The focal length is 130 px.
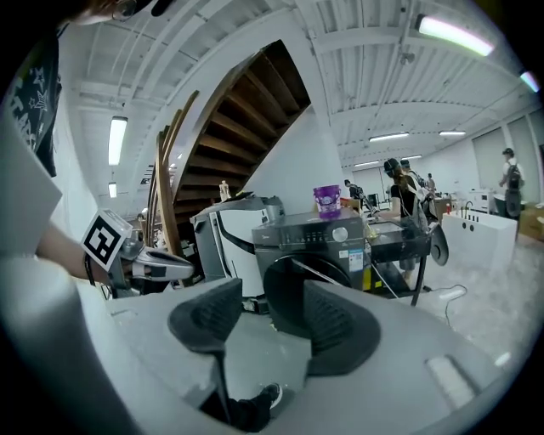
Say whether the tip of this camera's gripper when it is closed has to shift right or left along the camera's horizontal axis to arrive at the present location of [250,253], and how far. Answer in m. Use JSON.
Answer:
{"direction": "left", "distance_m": 0.162}

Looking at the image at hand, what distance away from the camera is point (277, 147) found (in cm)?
199.6

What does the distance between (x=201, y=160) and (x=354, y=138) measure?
4071mm

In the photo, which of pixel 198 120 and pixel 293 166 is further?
pixel 293 166

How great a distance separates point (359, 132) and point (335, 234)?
3.841m

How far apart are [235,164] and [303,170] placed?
108.3 cm

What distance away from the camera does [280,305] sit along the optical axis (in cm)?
70.2

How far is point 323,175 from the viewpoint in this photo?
6.003ft

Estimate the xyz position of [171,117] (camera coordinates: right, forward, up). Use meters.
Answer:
(-1.243, 1.098, 1.244)

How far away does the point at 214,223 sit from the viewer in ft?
3.313

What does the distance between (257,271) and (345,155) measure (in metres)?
4.999

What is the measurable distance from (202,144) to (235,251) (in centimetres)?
113.8

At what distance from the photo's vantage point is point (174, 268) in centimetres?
18.0

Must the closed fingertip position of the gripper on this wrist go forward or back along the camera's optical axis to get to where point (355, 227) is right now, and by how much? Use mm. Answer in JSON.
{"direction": "forward", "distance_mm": 385}

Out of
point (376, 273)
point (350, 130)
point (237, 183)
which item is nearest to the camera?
point (376, 273)

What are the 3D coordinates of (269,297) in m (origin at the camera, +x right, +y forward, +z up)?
(-0.013, 0.738, -0.503)

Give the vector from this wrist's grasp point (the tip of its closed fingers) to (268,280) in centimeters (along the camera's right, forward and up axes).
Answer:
(-1.5, 59.8, -31.1)

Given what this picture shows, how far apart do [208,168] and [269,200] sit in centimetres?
88.5

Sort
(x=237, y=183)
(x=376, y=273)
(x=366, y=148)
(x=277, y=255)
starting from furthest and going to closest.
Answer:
1. (x=366, y=148)
2. (x=237, y=183)
3. (x=376, y=273)
4. (x=277, y=255)

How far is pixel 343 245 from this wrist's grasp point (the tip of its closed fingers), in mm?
525

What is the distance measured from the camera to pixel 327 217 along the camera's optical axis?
0.659m

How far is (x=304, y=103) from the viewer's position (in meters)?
1.631

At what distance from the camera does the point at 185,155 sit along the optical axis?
1175 mm

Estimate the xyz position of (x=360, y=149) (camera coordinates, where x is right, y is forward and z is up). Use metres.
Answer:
(2.927, 3.449, 2.281)

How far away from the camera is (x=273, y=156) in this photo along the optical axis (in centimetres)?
204.1

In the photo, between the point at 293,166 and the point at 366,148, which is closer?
the point at 293,166

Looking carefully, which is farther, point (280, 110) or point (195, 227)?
point (280, 110)
